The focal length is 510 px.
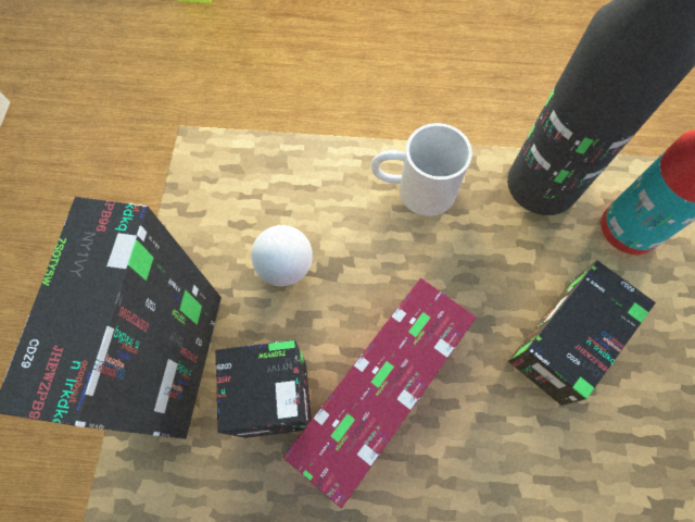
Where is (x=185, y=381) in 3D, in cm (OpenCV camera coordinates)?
(-15.8, 11.7, 49.4)

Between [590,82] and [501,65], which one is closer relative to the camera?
[590,82]

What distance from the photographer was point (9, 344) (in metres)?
1.241

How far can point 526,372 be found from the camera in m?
0.532

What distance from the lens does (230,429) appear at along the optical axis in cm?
41.3

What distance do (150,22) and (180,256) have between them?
1477 millimetres

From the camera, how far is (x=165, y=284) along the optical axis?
417 millimetres

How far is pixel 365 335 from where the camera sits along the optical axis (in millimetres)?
559

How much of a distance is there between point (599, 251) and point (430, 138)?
0.784 feet

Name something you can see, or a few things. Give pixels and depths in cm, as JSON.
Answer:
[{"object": "mug", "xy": [432, 159], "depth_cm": 61.7}, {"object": "box", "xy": [379, 392], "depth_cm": 46.6}]

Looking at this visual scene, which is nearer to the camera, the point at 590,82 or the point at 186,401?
the point at 590,82

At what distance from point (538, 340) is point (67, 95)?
1.552 m

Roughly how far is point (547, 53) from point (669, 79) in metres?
1.315

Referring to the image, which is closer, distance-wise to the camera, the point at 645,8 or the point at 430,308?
the point at 645,8

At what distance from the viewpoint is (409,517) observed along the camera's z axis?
19.44 inches

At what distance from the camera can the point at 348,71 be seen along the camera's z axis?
153.8 centimetres

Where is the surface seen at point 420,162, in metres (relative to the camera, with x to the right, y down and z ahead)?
(0.090, -0.121, 0.623)

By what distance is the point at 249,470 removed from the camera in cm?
51.0
